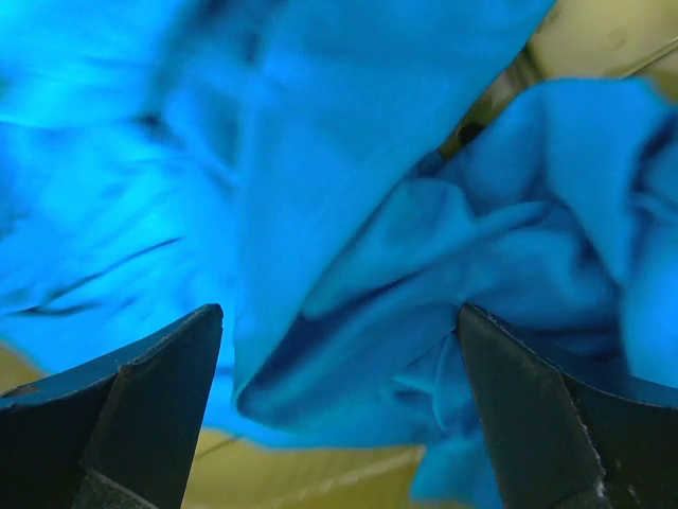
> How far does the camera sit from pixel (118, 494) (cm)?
8.2
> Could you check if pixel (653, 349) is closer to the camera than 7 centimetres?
no
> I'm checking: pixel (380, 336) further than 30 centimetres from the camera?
no
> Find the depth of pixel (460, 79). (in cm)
12.3
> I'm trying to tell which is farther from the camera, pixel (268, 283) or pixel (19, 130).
pixel (19, 130)
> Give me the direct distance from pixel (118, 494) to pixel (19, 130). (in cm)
17.2
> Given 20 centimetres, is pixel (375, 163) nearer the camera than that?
yes
